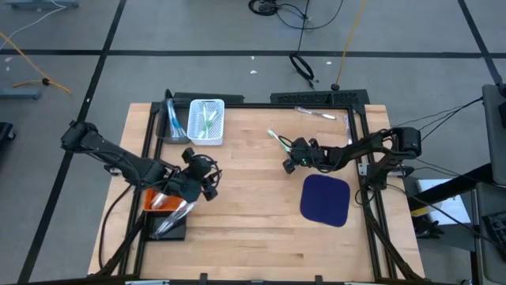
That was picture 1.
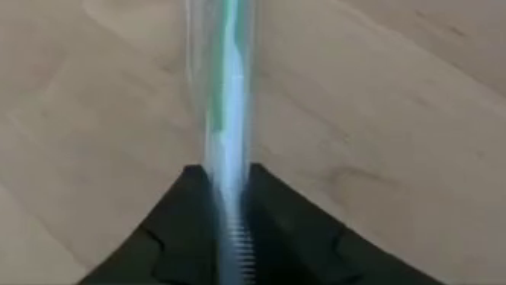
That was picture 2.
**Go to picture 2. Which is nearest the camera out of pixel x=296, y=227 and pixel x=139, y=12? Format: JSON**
{"answer": "pixel x=296, y=227"}

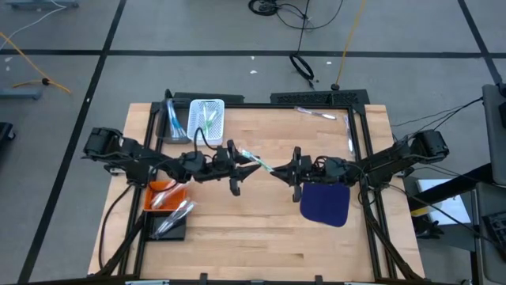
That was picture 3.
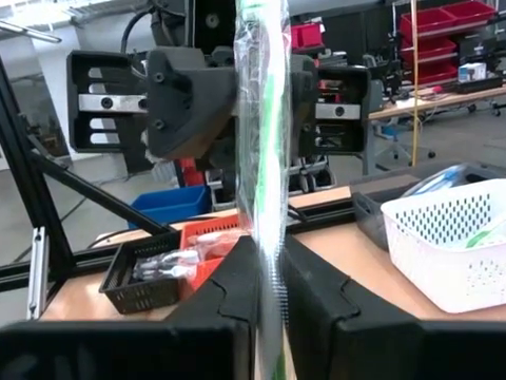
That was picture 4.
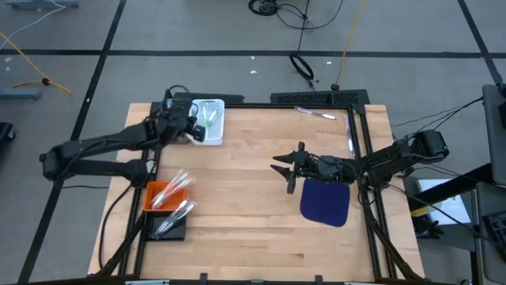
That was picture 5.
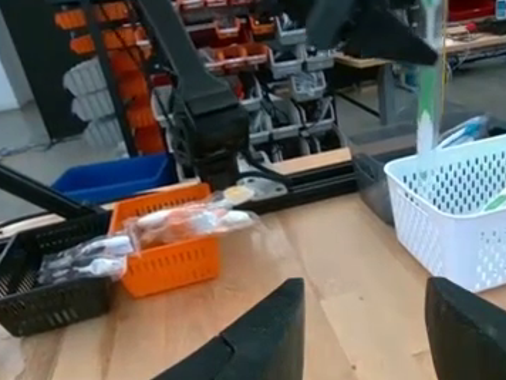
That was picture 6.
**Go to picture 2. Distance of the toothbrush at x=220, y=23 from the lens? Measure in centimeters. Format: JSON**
{"answer_cm": 12}

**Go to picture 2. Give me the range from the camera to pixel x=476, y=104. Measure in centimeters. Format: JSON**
{"answer_cm": 12}

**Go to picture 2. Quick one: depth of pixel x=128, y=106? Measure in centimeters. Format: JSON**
{"answer_cm": 11}

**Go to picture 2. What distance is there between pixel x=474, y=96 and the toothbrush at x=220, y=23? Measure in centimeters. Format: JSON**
{"answer_cm": 6}

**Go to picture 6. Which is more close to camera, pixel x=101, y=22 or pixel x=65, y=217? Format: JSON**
{"answer": "pixel x=65, y=217"}

